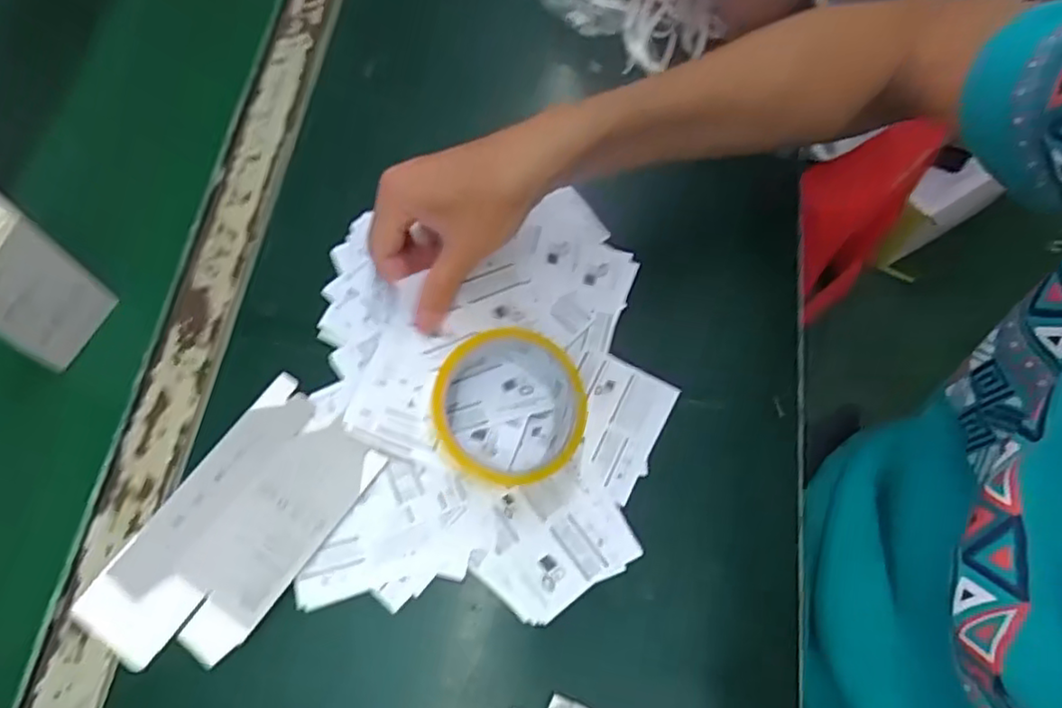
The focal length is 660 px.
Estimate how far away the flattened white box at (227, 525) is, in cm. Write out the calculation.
Opposite edges: (337, 418), (118, 659)
Physical size ≈ 20.3 cm
Apparent size = √((337 − 118)² + (659 − 418)²) = 326 px
Distance = focal length × physical size / apparent size = 660 × 20.3 / 326 = 41.1 cm
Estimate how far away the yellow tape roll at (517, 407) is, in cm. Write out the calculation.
Opposite edges: (509, 326), (509, 488)
Physical size ≈ 10.1 cm
Apparent size = 488 − 326 = 162 px
Distance = focal length × physical size / apparent size = 660 × 10.1 / 162 = 41.1 cm
